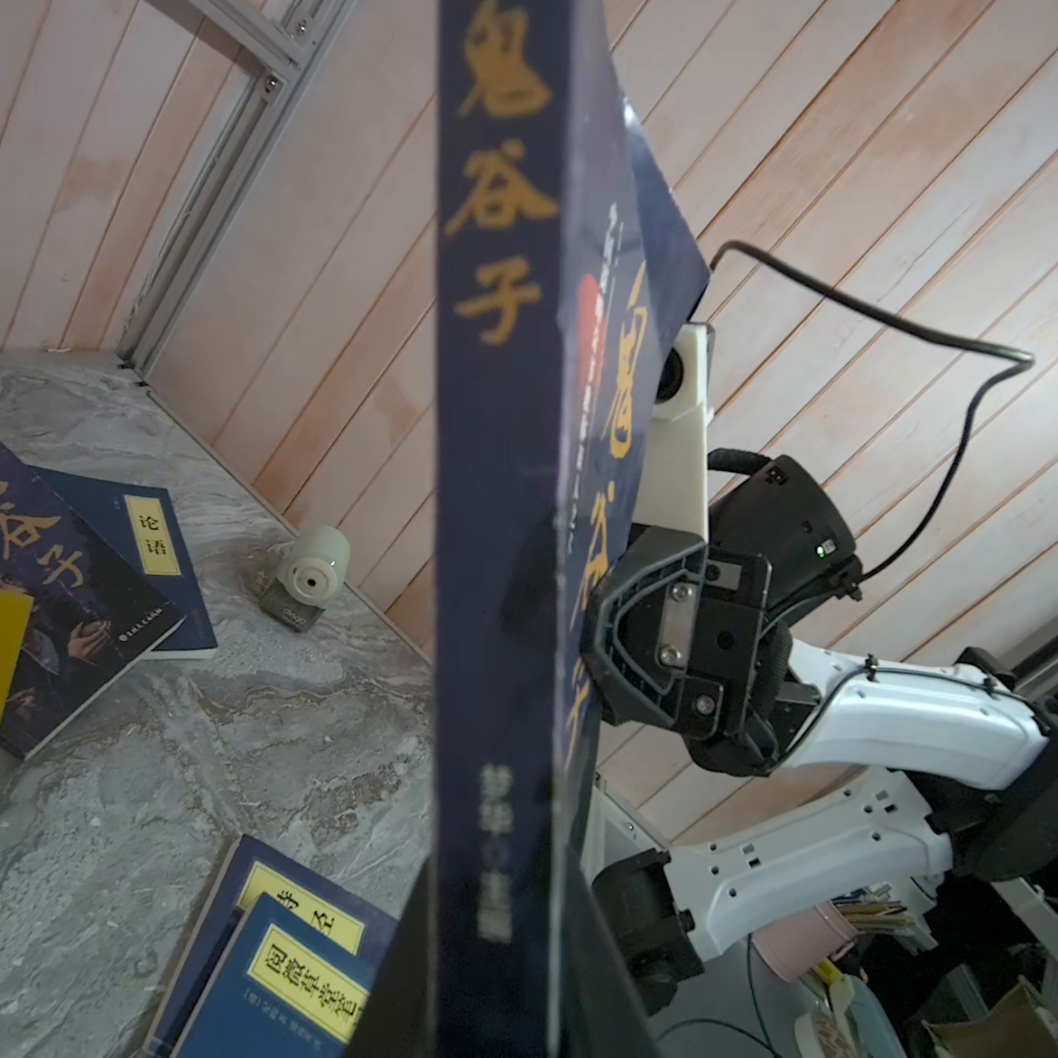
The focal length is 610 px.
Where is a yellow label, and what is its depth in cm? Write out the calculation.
Pixel: (310, 909)
Edges: (245, 883), (363, 930)
Size in the image = √((363 − 245)² + (930 − 883)²) = 127 px
True size ≈ 8.5 cm
Depth = focal length × true size ÷ size in the image = 610 × 8.5 ÷ 127 = 40.8 cm
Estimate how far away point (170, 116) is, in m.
0.586
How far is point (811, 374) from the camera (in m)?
0.648
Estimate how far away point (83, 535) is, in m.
0.458
